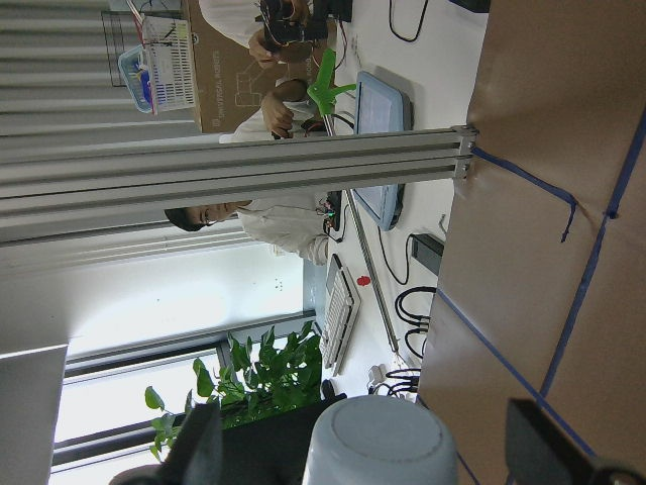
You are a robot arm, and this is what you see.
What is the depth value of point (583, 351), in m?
Approximately 0.496 m.
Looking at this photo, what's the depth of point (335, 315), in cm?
Approximately 140.9 cm.
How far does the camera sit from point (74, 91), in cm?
Approximately 301.4 cm.
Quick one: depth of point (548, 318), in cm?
Approximately 53.8 cm.
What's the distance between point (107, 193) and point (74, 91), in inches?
Approximately 119.5 in.
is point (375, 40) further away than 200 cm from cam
No.
